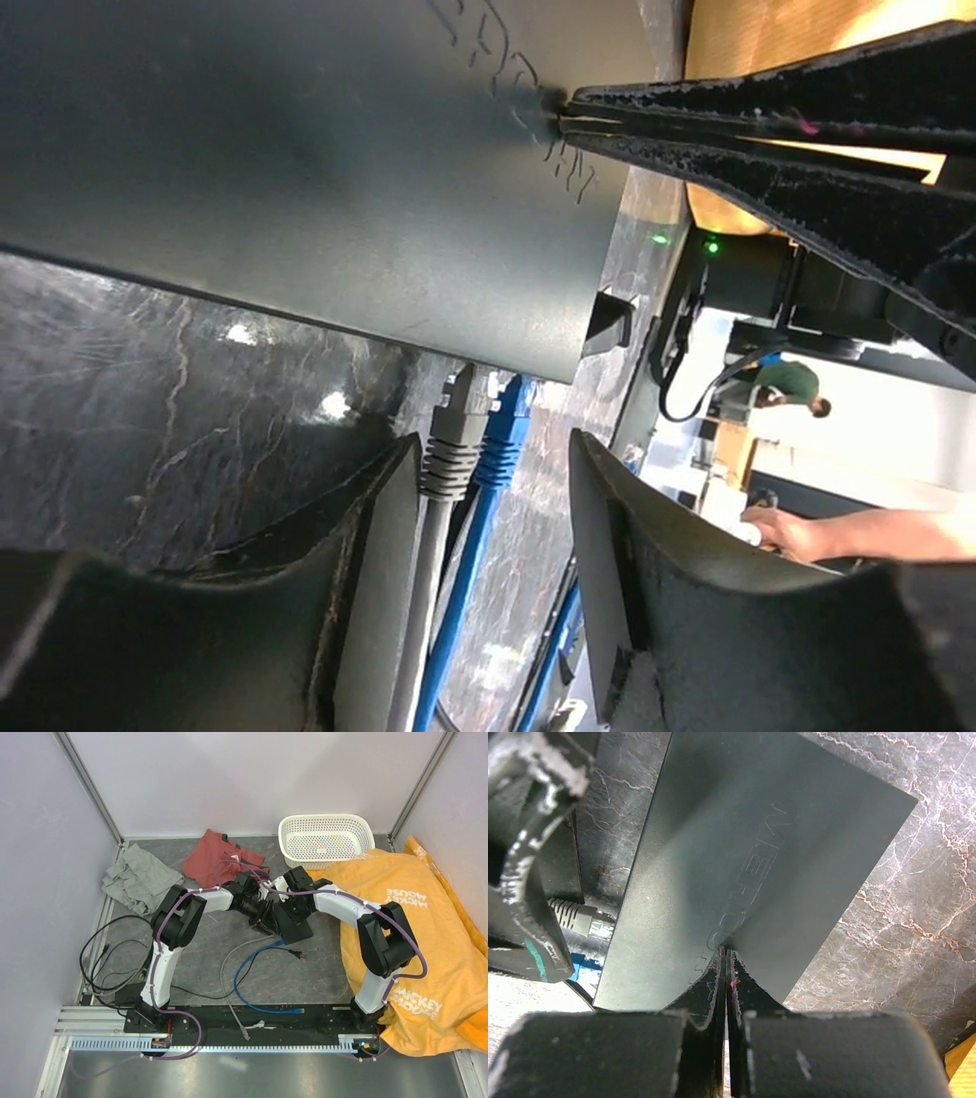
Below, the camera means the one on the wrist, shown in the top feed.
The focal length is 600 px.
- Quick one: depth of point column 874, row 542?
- 90.7 cm
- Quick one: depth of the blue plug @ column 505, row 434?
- 16.9 cm
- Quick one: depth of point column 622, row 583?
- 8.4 cm
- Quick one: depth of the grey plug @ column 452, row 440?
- 13.9 cm
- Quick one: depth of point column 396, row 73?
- 7.7 cm
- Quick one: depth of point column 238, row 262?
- 6.2 cm
